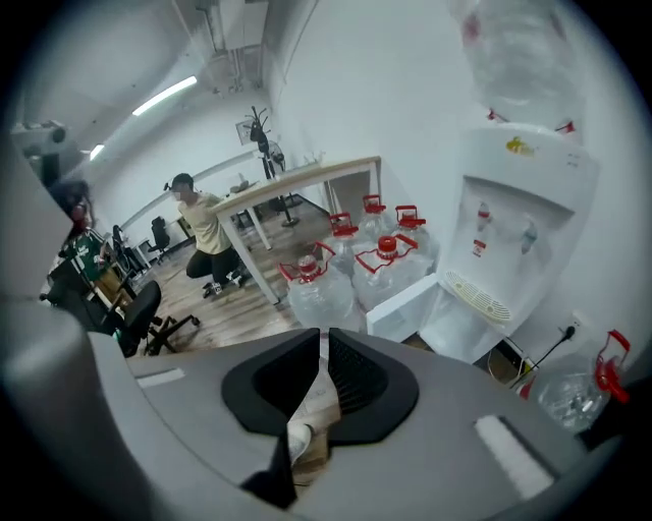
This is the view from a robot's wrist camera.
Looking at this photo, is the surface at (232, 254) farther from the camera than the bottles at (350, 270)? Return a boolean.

true

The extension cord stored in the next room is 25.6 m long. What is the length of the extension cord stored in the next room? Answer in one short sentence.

The extension cord is 25.6 m long.

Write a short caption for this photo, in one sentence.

A gripper's view of an office with a white water dispenser, large water bottles and a person crouching near a table.

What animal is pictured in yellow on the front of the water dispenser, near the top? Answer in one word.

Fish

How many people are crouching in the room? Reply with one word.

One

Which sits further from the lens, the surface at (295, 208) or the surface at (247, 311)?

the surface at (295, 208)

